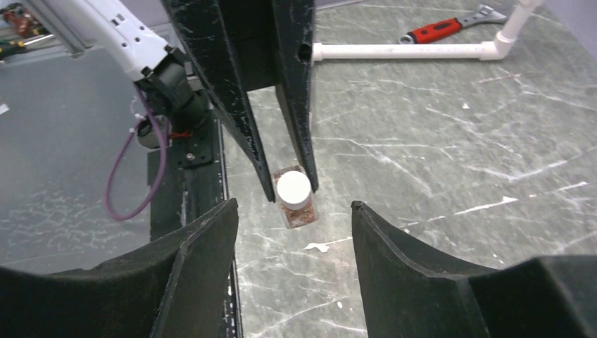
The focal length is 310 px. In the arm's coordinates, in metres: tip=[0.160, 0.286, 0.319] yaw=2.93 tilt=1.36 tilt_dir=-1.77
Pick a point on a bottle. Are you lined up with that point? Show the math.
Bottle: pixel (296, 205)
Going straight down, the gripper lands at: (292, 206)
Gap right in the image ≈ 0.002 m
Gap up in the image ≈ -0.002 m
Image right, in the arm's axes = (cos(yaw), sin(yaw)) = (cos(2.93), sin(2.93)) = (-0.978, 0.210)
Image up, in the arm's axes = (-sin(yaw), cos(yaw)) = (-0.210, -0.978)
Move = gap right * image right + gap up * image up = 0.002 * (-0.978, 0.210) + (-0.002) * (-0.210, -0.978) = (-0.002, 0.002) m
Goal = tip + move = (0.160, 0.286) + (-0.002, 0.002) = (0.158, 0.288) m
Distance to move = sqrt((-0.002)^2 + 0.002^2) = 0.003 m
Lined up (within 0.02 m)? 0.003 < 0.02, so yes
